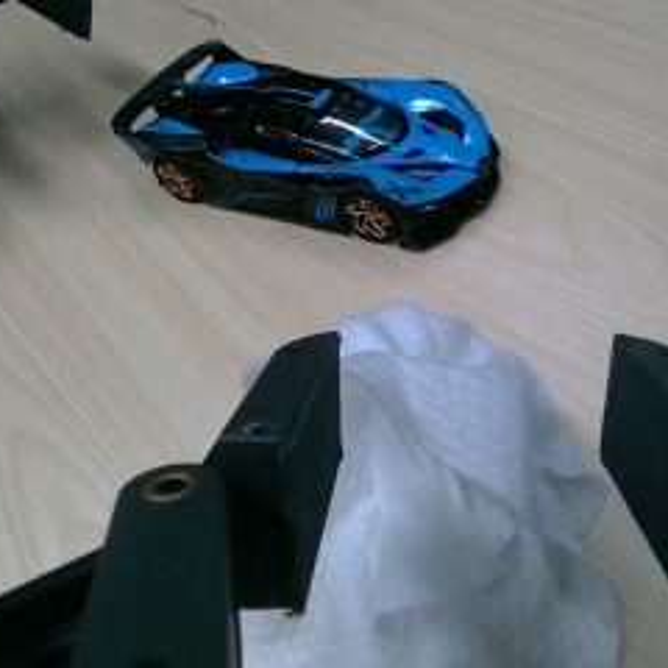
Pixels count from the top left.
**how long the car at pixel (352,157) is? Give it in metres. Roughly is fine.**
about 0.15 metres

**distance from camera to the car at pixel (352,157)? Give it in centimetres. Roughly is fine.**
about 21 centimetres

